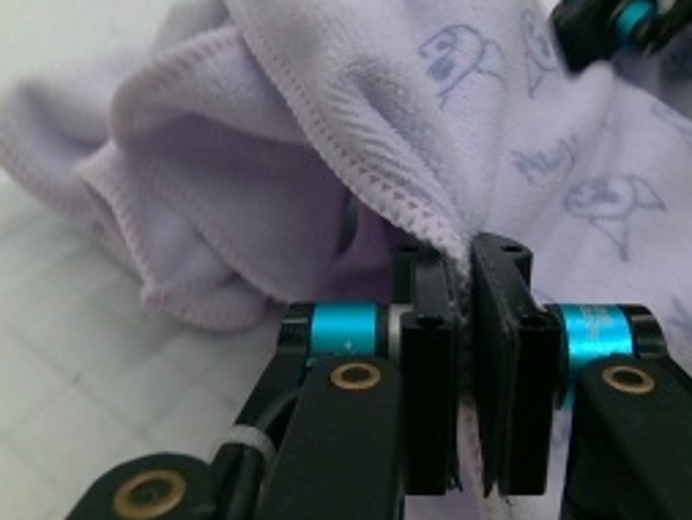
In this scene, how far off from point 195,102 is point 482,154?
0.06 m

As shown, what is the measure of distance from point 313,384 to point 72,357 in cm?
11.8

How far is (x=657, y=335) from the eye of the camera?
0.254ft

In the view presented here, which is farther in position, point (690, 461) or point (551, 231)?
point (551, 231)

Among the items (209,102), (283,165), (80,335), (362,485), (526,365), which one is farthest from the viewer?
(80,335)

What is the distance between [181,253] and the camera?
15.4 cm

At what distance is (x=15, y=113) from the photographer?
0.17 meters

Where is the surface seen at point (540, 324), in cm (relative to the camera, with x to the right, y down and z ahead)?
(2.6, 0.9, 7.7)

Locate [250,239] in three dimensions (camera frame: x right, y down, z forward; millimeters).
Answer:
(-23, -5, 149)

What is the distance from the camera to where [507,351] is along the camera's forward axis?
7.8cm

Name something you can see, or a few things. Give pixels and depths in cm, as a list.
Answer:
- towel (529,102): 16.2 cm

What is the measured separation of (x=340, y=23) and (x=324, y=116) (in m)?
0.02

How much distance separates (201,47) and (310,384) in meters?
0.09

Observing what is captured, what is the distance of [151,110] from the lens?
13.3 cm

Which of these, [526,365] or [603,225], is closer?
[526,365]

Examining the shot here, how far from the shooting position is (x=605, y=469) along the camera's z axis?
63 mm

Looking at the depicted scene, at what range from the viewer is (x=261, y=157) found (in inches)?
5.73

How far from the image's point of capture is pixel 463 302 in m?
0.10
